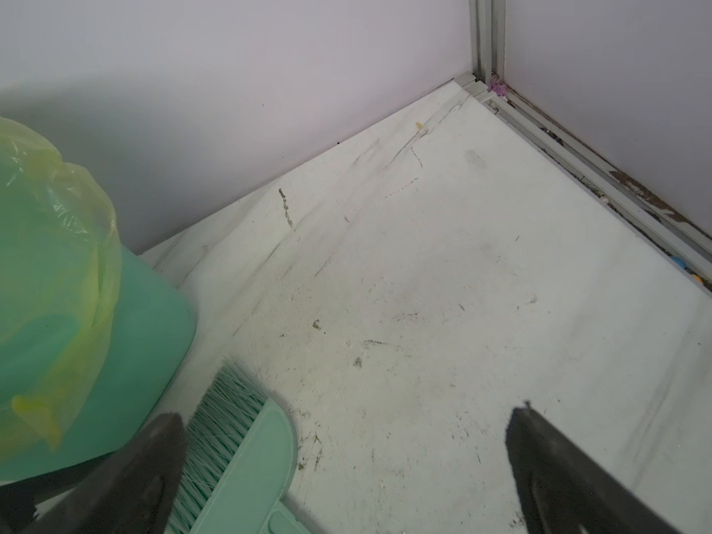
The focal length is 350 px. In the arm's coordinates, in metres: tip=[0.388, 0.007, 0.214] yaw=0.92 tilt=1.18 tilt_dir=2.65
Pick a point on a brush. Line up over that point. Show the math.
Brush: at (244, 464)
Spot straight below the gripper: (440, 487)
Offset right in the image ~ -0.159 m
Offset up in the image ~ 0.019 m
Image right, in the arm's axes = (cos(yaw), sin(yaw)) = (cos(0.92), sin(0.92)) = (0.606, 0.796)
Image up, in the arm's axes = (-sin(yaw), cos(yaw)) = (-0.796, 0.606)
Move = offset right * image right + offset up * image up = -0.159 * (0.606, 0.796) + 0.019 * (-0.796, 0.606) = (-0.111, -0.115) m
Target = tip + move = (0.388, 0.007) + (-0.111, -0.115) = (0.277, -0.108) m
Distance to move = sqrt((-0.111)**2 + (-0.115)**2) = 0.160 m
Lined up to begin with (within 0.02 m)? 0.160 >= 0.02, so no
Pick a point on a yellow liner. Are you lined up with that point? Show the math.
Yellow liner: at (16, 280)
Spot straight below the gripper: (440, 487)
Offset right in the image ~ -0.200 m
Offset up in the image ~ 0.086 m
Image right, in the arm's axes = (cos(yaw), sin(yaw)) = (cos(0.92), sin(0.92)) = (0.606, 0.796)
Image up, in the arm's axes = (-sin(yaw), cos(yaw)) = (-0.796, 0.606)
Move = offset right * image right + offset up * image up = -0.200 * (0.606, 0.796) + 0.086 * (-0.796, 0.606) = (-0.190, -0.107) m
Target = tip + move = (0.388, 0.007) + (-0.190, -0.107) = (0.198, -0.100) m
Distance to move = sqrt((-0.190)**2 + (-0.107)**2) = 0.218 m
Lined up (within 0.02 m)? 0.218 >= 0.02, so no
